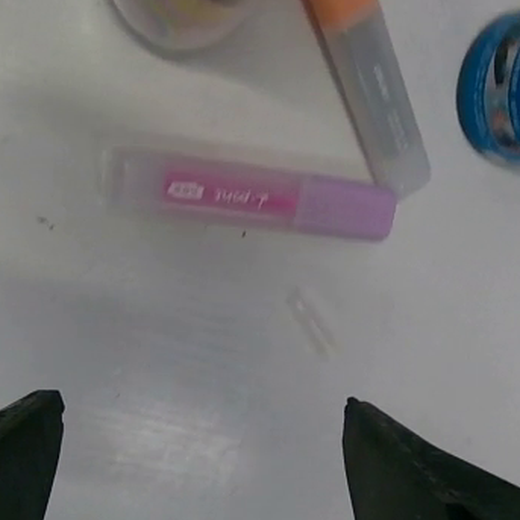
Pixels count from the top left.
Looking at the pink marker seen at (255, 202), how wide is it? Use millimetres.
It's about 22 millimetres across.

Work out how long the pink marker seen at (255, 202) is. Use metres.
I'd put the pink marker seen at (255, 202) at 0.115 metres.

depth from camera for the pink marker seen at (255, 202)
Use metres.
Close to 0.223 metres.

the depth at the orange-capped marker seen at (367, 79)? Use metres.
The orange-capped marker seen at (367, 79) sits about 0.227 metres away.

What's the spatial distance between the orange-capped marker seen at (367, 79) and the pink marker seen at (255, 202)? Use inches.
About 2.6 inches apart.

